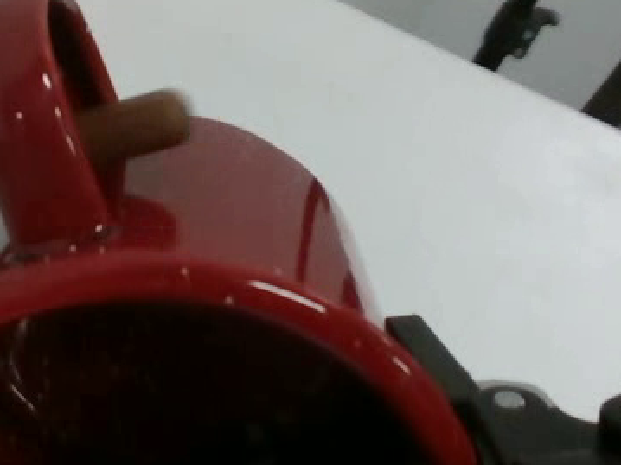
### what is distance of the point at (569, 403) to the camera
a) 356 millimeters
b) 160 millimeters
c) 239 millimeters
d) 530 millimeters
d)

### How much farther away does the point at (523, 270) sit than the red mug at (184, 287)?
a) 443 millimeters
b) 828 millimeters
a)

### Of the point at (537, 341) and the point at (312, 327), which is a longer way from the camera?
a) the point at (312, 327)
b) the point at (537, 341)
b)

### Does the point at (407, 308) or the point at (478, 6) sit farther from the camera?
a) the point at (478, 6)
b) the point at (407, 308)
a)

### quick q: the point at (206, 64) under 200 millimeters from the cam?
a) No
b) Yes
a)

